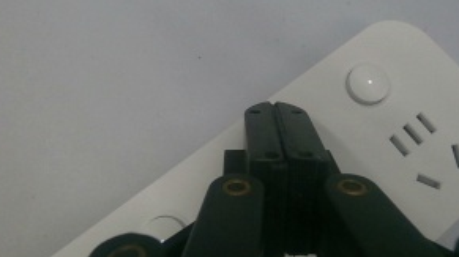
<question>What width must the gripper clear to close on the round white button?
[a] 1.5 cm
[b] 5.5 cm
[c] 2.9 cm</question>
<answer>a</answer>
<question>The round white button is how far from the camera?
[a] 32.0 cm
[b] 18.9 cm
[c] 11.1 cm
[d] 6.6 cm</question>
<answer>c</answer>
